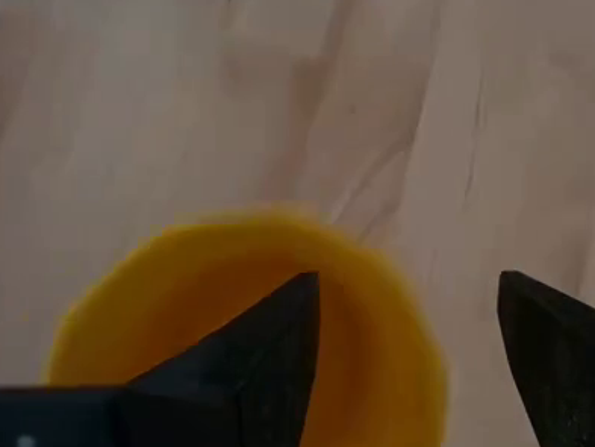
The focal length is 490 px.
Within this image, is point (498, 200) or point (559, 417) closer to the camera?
point (559, 417)

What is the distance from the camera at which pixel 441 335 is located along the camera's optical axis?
0.21 meters

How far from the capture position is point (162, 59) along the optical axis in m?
0.22

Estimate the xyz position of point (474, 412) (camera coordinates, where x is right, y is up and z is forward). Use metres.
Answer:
(0.077, -0.083, 0.206)

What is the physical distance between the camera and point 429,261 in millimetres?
214

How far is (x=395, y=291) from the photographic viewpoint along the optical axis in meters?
0.21

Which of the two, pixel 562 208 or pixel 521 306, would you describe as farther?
pixel 562 208

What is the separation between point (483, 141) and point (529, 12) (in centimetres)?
7.4

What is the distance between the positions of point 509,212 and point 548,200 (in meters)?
0.02

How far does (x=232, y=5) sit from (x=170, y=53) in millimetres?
36

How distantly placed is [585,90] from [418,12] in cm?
9.2

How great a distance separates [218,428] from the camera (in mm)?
54

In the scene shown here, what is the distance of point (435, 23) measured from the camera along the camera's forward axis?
0.745ft

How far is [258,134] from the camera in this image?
0.717ft

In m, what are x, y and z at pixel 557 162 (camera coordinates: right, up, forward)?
(0.126, 0.029, 0.221)

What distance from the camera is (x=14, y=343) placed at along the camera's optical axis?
0.21 meters

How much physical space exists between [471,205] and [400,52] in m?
0.08

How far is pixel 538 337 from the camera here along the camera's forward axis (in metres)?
0.08

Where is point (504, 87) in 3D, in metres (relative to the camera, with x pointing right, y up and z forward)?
(0.100, 0.066, 0.224)

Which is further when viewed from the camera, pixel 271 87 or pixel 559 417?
pixel 271 87

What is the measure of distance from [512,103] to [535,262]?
0.08m
